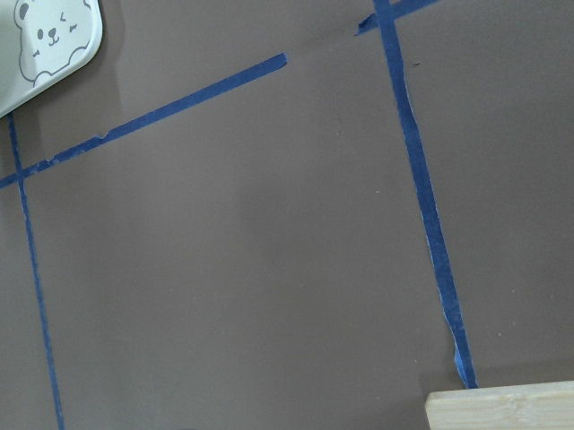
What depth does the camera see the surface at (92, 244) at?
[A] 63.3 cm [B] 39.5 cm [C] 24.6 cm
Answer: [B]
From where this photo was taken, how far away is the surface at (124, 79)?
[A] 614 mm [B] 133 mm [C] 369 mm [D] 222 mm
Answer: [C]
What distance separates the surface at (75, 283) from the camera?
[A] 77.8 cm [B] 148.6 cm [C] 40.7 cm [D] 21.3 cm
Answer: [C]
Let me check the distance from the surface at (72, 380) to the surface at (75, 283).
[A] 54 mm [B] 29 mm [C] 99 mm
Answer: [C]
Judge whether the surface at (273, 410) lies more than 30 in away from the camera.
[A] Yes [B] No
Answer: [B]
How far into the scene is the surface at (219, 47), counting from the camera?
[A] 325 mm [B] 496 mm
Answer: [A]
